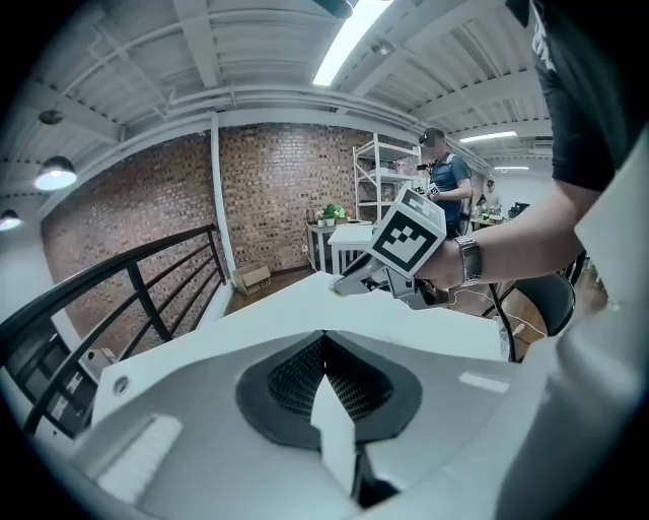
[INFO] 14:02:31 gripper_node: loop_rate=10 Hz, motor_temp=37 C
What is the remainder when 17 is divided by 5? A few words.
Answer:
The remainder is two
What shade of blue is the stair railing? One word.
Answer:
Black
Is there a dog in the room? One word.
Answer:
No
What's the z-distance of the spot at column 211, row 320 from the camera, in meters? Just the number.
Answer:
1.28
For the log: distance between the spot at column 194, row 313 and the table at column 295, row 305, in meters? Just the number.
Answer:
2.89
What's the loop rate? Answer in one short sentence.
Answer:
The loop rate is 10 Hz.
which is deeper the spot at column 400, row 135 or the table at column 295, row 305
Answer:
spot at column 400, row 135
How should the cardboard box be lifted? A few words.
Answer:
With both hands, from underneath
